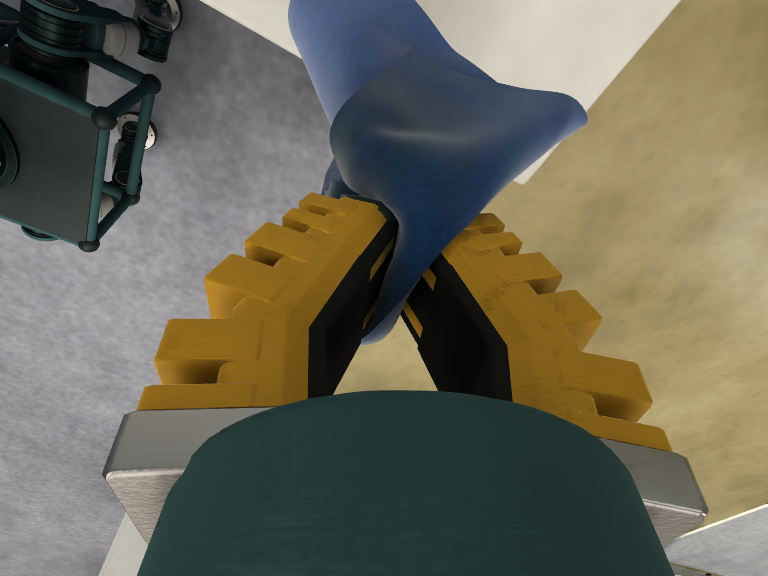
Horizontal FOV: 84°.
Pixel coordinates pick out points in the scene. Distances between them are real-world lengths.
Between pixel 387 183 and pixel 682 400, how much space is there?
2.368 metres

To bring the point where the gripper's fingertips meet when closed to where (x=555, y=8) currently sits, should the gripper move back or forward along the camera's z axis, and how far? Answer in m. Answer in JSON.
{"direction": "forward", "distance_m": 0.131}

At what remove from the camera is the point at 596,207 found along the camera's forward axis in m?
1.304

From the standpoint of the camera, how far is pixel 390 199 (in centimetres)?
10.5

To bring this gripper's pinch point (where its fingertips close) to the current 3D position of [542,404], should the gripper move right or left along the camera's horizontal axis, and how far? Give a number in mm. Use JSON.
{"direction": "right", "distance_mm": 22}

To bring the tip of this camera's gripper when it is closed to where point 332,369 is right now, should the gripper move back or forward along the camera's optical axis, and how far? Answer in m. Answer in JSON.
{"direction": "back", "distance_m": 0.025}

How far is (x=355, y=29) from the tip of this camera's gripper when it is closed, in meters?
0.088

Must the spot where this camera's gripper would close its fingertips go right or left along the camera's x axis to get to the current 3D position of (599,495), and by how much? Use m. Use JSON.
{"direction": "right", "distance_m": 0.019}

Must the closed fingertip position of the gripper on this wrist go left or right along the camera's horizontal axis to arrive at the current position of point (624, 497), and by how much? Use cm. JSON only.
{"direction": "right", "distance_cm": 2.3}

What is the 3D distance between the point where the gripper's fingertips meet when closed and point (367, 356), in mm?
1678

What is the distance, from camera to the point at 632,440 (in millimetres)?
65

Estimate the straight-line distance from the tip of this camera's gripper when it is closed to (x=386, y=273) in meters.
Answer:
0.012

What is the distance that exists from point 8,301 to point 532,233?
1872mm

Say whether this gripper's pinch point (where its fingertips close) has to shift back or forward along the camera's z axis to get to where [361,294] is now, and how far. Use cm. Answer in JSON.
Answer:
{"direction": "back", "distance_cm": 2.1}

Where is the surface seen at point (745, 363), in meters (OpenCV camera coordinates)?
(1.505, 0.314, 1.788)

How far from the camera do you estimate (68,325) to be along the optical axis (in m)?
1.655

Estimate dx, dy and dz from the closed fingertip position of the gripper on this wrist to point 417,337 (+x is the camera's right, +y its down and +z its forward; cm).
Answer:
(0.6, 1.8, -0.2)

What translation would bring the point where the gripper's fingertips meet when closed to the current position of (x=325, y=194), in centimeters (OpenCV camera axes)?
(-2.9, -3.6, 7.2)

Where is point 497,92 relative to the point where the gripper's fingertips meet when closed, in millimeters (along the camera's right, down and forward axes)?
(33, -58, 20)

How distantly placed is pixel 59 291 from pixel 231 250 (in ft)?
2.247
